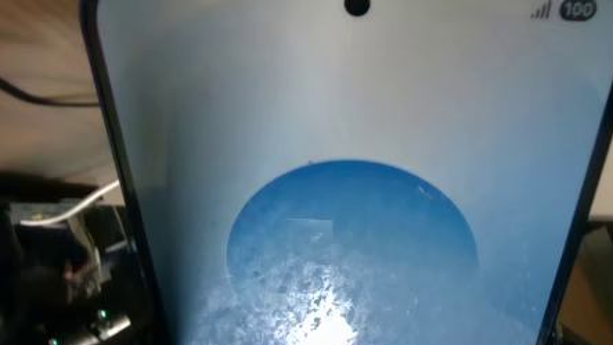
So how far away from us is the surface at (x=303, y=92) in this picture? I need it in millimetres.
68mm.
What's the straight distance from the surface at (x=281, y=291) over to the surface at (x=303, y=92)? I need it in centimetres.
3.6cm.
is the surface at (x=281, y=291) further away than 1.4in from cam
Yes.
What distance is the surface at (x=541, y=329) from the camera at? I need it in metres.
0.079m.
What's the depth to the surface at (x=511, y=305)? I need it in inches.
3.0in.
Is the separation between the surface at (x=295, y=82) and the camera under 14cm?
Yes.
